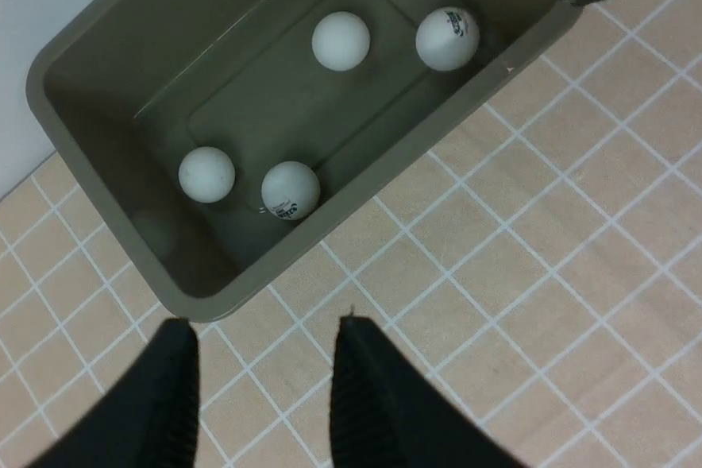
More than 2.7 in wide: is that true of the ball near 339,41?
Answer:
No.
